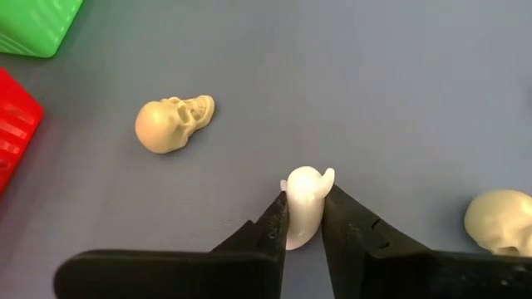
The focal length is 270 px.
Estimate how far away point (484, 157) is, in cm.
11.8
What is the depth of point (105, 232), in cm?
11.5
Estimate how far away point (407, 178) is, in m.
0.117
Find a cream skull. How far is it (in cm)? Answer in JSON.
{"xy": [172, 124], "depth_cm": 10.8}
